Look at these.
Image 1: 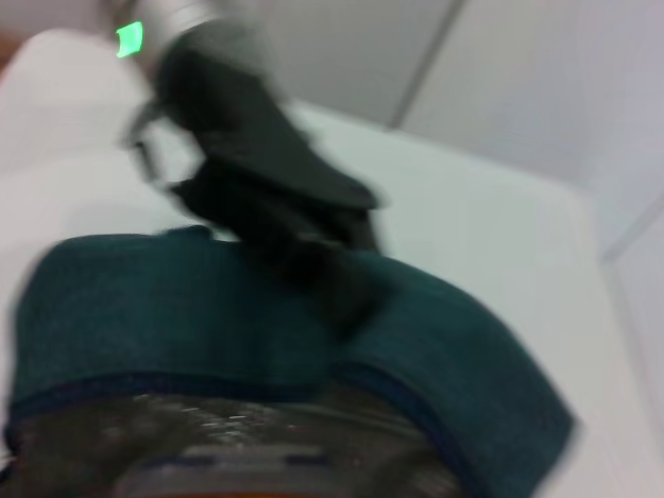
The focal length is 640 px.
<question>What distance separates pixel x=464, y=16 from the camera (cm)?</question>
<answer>101</answer>
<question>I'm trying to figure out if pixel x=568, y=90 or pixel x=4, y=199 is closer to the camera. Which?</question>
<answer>pixel x=4, y=199</answer>
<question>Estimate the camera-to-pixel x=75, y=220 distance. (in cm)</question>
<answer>49</answer>
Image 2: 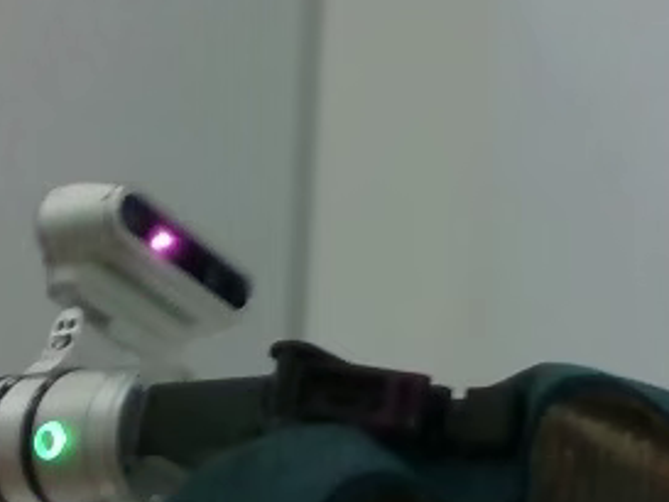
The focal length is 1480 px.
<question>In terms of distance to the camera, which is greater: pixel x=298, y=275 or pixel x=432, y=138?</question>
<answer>pixel x=298, y=275</answer>
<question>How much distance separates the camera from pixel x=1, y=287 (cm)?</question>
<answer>136</answer>
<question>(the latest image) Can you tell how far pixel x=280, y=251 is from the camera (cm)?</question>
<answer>142</answer>
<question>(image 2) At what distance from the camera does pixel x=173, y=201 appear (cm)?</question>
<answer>139</answer>
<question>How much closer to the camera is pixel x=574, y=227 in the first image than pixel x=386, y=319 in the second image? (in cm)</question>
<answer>55</answer>
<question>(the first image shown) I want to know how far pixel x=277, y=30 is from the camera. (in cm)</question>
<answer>114</answer>
